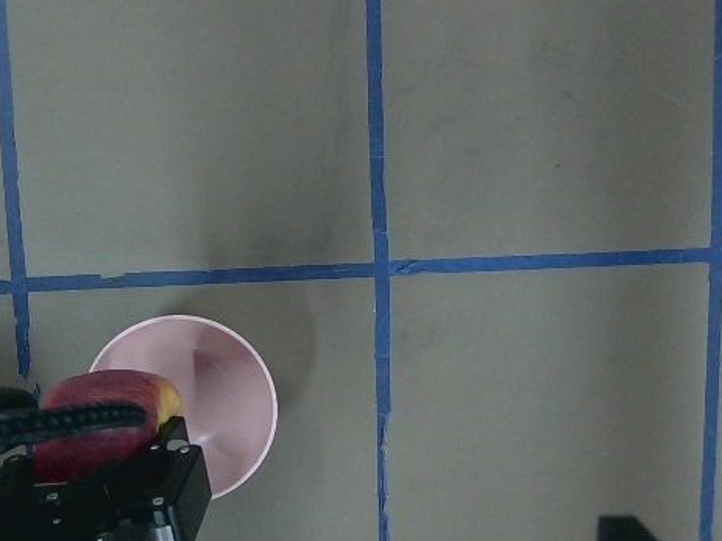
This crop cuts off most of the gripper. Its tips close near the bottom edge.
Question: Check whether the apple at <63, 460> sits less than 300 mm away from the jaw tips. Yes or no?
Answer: yes

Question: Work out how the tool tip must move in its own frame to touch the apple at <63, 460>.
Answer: left by 126 mm, down by 40 mm, forward by 153 mm

